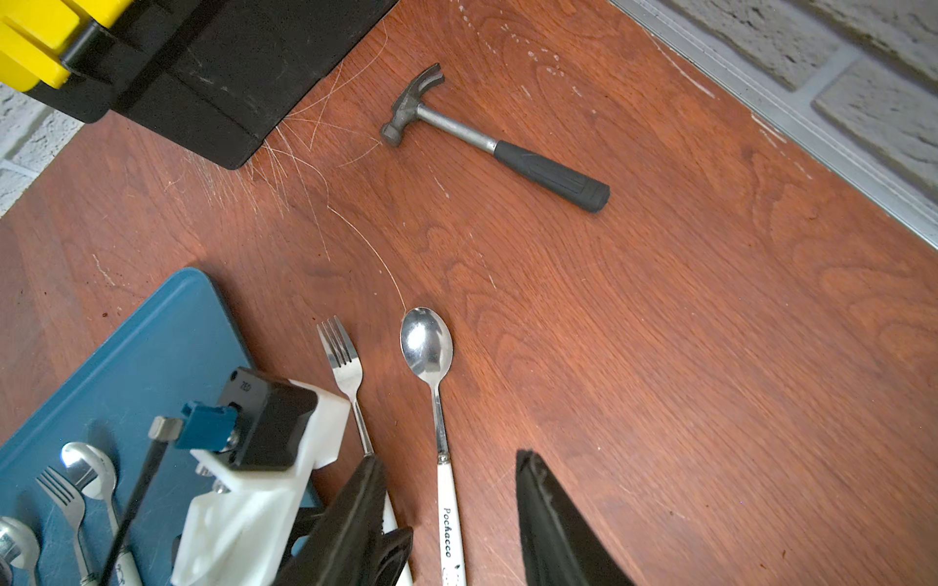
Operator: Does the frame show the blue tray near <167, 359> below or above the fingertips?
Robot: In the frame, the blue tray near <167, 359> is above the fingertips.
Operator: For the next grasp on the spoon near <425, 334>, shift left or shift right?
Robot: Left, I think.
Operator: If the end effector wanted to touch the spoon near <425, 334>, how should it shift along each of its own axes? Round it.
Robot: Shift 2cm left, 3cm down and 12cm forward.
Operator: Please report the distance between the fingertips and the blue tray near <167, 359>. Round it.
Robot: My estimate: 32cm.
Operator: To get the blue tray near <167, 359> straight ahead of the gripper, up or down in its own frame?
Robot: Go down.
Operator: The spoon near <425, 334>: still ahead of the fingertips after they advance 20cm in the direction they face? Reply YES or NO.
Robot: NO
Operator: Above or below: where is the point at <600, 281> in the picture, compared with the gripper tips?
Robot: The point at <600, 281> appears above the gripper tips in the picture.
